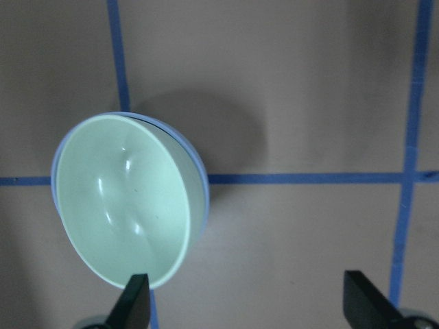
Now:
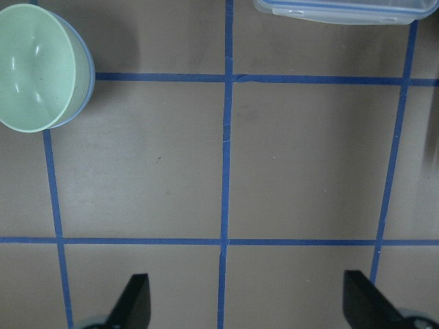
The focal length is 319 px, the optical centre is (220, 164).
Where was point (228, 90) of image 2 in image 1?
[406, 194]
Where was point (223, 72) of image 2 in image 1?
[399, 170]
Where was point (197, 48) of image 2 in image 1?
[357, 136]
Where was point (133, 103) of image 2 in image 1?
[256, 214]
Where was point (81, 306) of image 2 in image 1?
out of view
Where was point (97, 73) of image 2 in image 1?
[206, 174]
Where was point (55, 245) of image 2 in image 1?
out of view
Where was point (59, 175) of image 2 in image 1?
[159, 297]
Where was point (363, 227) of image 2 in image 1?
out of view
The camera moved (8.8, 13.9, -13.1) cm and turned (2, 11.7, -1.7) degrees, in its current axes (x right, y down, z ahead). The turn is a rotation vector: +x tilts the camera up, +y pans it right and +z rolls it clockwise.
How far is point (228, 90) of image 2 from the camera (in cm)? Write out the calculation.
Match in image 1: (406, 194)
Lens distortion: small
Corrected for the turn = (406, 194) rotated by (-2, -11.7, 1.7) degrees = (327, 206)
Disparity in y = 206 - 90 = 116 px
Pixels from centre = 206 - 164 = 42 px
Depth = (focal length × move down - pixels from centre × move ahead) / disparity = (319 × 13.9 - 42 × (-13.1)) / 116 = (4434.1 - (-550.2)) / 116 = 4984.3 / 116 = 43.0 cm
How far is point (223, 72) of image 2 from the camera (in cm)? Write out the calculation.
Match in image 1: (399, 170)
Lens distortion: small
Corrected for the turn = (399, 170) rotated by (-2, -11.7, 1.7) degrees = (321, 184)
Disparity in y = 184 - 72 = 112 px
Pixels from centre = 184 - 164 = 20 px
Depth = (focal length × move down - pixels from centre × move ahead) / disparity = (319 × 13.9 - 20 × (-13.1)) / 112 = (4434.1 - (-262)) / 112 = 4696.1 / 112 = 41.9 cm
